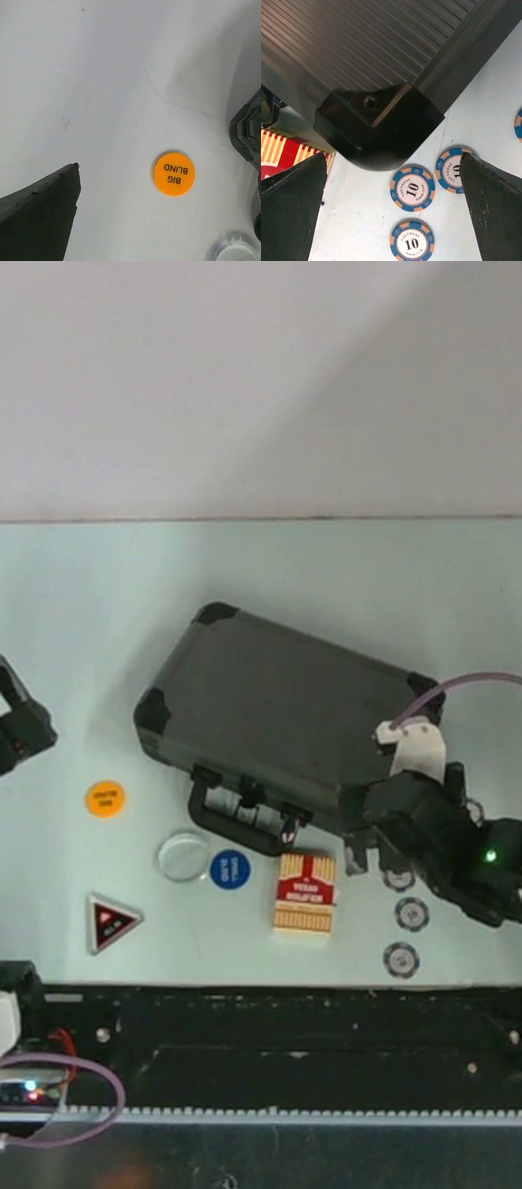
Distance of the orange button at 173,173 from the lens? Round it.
0.34 metres.

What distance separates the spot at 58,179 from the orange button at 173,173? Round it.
0.23 metres.

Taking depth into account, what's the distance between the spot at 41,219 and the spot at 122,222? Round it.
0.23 metres.

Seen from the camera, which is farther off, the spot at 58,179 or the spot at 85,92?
The spot at 85,92.

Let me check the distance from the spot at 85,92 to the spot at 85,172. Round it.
0.08 metres.

